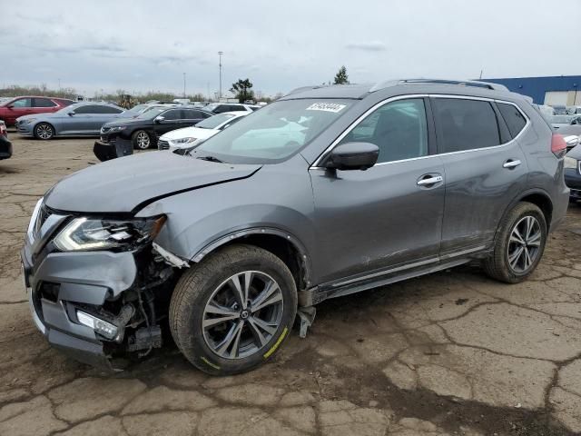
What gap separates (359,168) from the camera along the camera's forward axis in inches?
120

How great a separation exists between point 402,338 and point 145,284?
1.84 metres

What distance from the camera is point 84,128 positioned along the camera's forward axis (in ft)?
61.1

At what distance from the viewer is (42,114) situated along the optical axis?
1812 centimetres

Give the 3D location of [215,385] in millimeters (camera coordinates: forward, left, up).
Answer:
(2852, 442, -989)

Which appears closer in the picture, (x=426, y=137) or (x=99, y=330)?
(x=99, y=330)

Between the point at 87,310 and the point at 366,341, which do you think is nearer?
the point at 87,310

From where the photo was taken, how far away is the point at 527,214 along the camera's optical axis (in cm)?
428

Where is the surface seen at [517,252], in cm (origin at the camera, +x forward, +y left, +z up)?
(434, -204, -31)

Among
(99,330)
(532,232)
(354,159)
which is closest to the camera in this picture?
(99,330)

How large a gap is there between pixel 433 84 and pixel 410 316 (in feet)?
6.00

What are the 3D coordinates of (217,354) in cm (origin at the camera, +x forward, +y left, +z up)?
(280, 42, -79)

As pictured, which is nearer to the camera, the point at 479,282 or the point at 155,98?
the point at 479,282

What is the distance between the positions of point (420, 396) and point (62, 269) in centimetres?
210

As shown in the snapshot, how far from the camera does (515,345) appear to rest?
3.35m

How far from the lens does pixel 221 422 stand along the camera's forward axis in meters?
2.52

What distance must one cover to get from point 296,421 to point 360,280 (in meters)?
1.13

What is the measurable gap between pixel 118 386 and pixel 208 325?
68 cm

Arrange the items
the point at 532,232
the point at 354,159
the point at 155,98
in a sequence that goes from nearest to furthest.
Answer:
the point at 354,159
the point at 532,232
the point at 155,98

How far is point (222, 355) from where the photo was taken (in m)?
2.83

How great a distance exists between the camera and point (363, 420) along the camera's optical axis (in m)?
2.56

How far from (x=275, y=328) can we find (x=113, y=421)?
3.35ft

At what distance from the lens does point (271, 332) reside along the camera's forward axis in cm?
297
